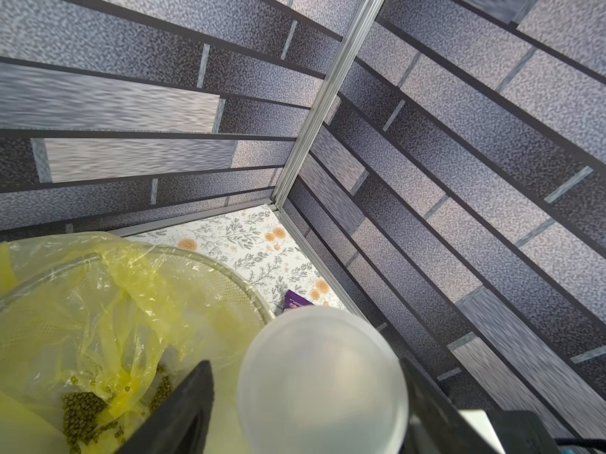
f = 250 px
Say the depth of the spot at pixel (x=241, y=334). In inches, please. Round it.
It's 11 in away.

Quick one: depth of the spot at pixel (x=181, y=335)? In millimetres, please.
The spot at pixel (x=181, y=335) sits about 299 mm away.

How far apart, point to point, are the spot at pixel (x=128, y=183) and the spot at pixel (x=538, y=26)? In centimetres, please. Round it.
About 77 cm.

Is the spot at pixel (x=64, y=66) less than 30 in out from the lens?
Yep.

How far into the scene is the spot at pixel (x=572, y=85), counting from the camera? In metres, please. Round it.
The camera is 0.40 m from the spot at pixel (x=572, y=85).

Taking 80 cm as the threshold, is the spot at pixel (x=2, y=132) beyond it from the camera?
Nope.

